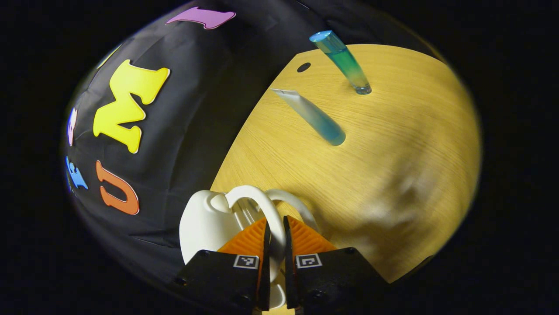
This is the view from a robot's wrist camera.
Estimate the camera's range to the wooden table at x=392, y=152. The camera is 128 millimetres from the wooden table at x=392, y=152.
How much distance separates the camera from the spot at x=266, y=124? About 367 millimetres from the camera.
Is it the spot at x=360, y=232 or the spot at x=293, y=131 that's farther from the camera? The spot at x=293, y=131 is more distant.
The spot at x=334, y=143 is how far from the camera? It's about 188 millimetres away.
How far does the camera sit from the spot at x=260, y=194? That's 130 millimetres.
closest to cam between the spot at x=298, y=137 and the spot at x=277, y=138? That would be the spot at x=298, y=137.
